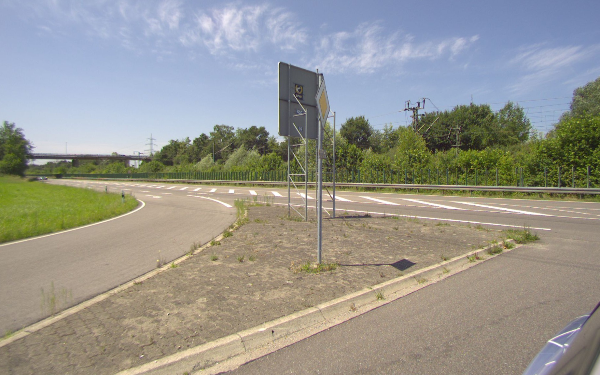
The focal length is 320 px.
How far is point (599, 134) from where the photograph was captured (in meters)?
20.2

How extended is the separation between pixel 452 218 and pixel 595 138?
15392 mm

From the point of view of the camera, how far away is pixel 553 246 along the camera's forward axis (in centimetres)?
758

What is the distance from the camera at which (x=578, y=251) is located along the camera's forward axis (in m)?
7.06

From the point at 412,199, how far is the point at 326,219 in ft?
36.3

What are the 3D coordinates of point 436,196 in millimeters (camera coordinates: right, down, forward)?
(9359, 591, 22256)

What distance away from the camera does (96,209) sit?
15.8 m

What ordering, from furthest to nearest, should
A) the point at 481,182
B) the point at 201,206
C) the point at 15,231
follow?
1. the point at 481,182
2. the point at 201,206
3. the point at 15,231

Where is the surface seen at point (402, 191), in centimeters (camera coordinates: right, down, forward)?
(832, 34, 2637)

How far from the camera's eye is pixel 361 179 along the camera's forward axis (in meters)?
32.7

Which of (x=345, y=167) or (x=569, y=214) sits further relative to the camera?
(x=345, y=167)

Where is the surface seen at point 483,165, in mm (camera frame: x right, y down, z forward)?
(14304, -1624, 25248)

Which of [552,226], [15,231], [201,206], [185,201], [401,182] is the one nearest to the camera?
[15,231]

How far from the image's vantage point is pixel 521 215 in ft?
42.5

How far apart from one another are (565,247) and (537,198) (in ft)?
48.0

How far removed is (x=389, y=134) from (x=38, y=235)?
220 feet

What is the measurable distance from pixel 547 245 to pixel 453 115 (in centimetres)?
5392

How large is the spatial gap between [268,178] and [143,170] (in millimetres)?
47940

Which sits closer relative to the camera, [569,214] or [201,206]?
[569,214]

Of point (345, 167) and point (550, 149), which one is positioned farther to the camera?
point (345, 167)

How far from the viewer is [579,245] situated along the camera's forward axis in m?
7.70

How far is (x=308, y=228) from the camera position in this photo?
887 centimetres

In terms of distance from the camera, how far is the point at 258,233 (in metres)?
8.09
